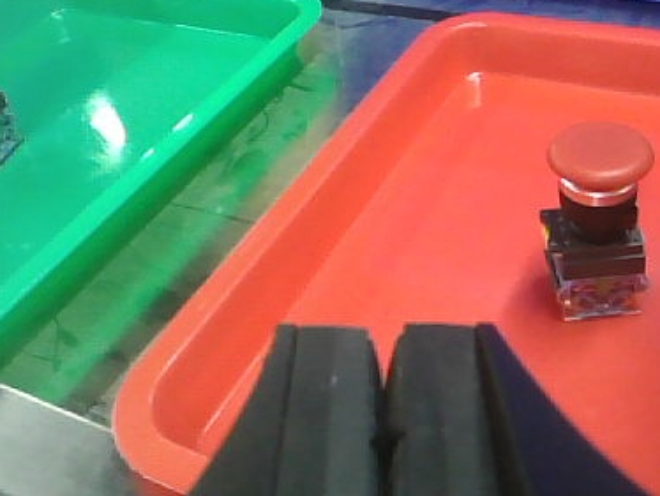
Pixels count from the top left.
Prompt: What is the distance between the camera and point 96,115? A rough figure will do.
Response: 53 centimetres

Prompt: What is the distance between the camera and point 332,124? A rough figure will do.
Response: 49 centimetres

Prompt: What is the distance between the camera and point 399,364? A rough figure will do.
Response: 10 centimetres

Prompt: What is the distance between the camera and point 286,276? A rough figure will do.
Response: 38 centimetres

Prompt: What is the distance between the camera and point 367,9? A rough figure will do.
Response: 58 centimetres

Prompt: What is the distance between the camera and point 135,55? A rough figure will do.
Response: 58 centimetres

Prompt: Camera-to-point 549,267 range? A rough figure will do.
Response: 35 centimetres

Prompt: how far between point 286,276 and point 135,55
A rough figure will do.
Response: 27 centimetres

